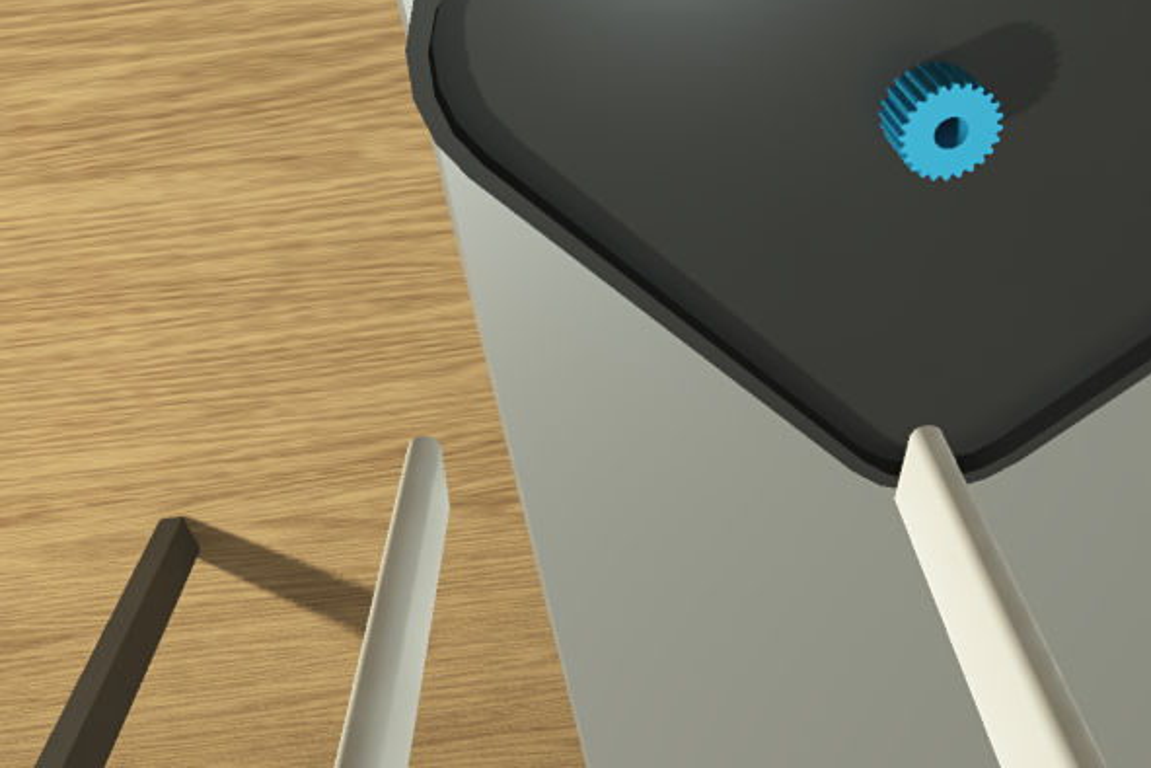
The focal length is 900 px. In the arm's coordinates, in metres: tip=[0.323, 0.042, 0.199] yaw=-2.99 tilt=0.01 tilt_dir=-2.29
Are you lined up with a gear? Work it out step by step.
Gear: pixel (929, 106)
Where the gripper would land: (616, 47)
Error right in the image ≈ 0.081 m
Error up in the image ≈ -0.010 m
Image right, in the arm's axes = (cos(yaw), sin(yaw)) = (cos(-2.99), sin(-2.99)) = (-0.989, -0.151)
Image up, in the arm's axes = (-sin(yaw), cos(yaw)) = (0.151, -0.989)
Move = error right × image right + error up × image up = 0.081 × (-0.989, -0.151) + (-0.010) × (0.151, -0.989) = (-0.082, -0.002) m
New position = tip + move = (0.323, 0.042) + (-0.082, -0.002) = (0.241, 0.040) m
Length of the move = √((-0.082)² + (-0.002)²) = 0.082 m
Lined up (within 0.02 m)? 0.082 ≥ 0.02, so no
